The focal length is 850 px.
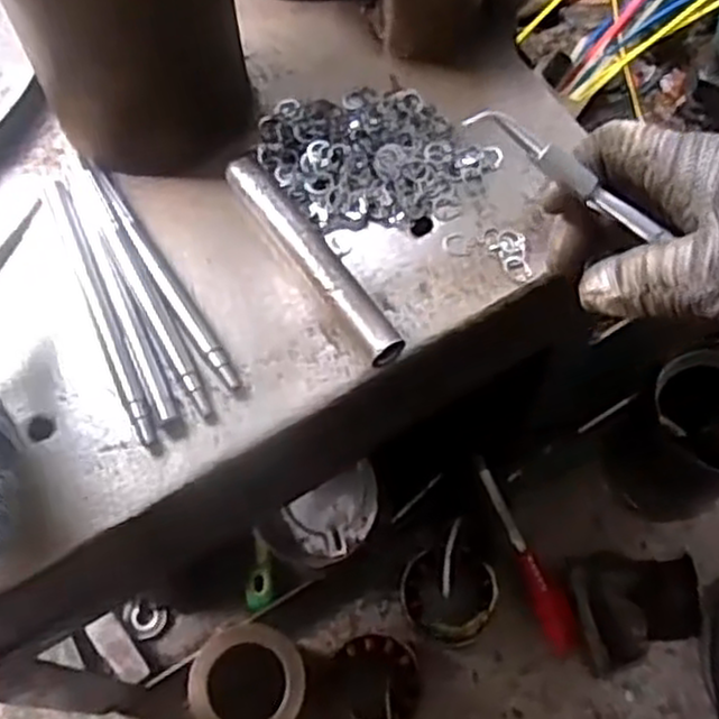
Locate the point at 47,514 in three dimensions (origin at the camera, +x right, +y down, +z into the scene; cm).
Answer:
(-14.7, 7.3, 40.6)

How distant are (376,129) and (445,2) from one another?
0.088 m

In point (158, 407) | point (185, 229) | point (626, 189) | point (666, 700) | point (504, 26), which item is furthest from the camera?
point (666, 700)

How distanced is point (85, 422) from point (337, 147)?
200 millimetres

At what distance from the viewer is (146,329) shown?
17.05 inches

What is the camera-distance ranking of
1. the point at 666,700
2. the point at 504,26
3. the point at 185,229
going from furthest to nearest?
the point at 666,700 > the point at 504,26 > the point at 185,229

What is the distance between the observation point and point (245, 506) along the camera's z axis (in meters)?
0.789

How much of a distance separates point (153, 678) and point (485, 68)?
1.858 feet

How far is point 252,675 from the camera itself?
0.668 metres

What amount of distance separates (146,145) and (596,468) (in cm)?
57.9

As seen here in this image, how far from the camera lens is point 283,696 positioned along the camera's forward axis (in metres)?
0.666

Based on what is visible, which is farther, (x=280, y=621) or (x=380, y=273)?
(x=280, y=621)

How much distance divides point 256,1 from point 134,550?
48.7cm

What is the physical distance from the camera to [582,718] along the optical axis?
777 millimetres

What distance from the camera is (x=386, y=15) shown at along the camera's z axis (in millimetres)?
512

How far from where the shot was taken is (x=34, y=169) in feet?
1.592

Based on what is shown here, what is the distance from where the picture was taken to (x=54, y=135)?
49.1cm

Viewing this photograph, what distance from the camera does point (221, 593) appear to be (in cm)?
79.1

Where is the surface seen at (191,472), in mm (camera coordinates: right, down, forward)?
(-81, 55, 416)

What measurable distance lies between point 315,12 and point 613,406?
509 mm

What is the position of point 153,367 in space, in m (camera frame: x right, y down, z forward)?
(-0.103, 0.004, 0.427)

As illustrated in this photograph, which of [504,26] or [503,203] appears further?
[504,26]
